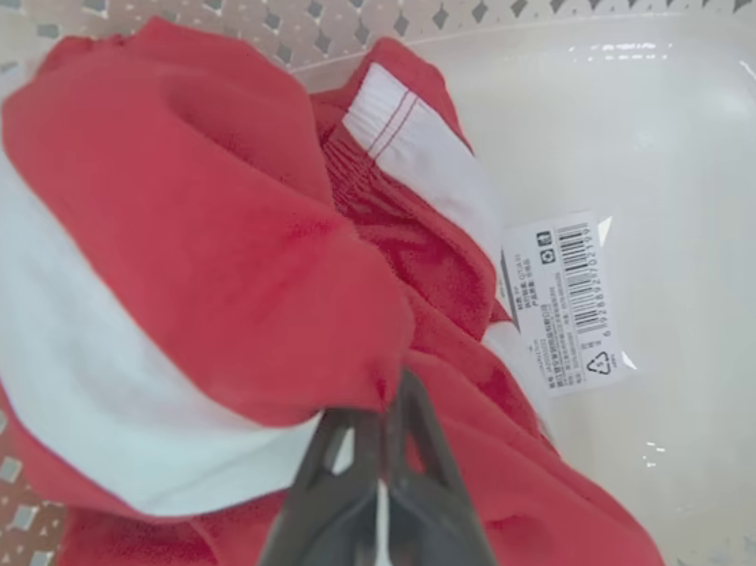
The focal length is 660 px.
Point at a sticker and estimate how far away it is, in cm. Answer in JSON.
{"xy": [569, 302], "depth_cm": 25.1}
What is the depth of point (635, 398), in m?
0.25
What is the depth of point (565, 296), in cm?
25.0
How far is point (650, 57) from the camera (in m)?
0.24
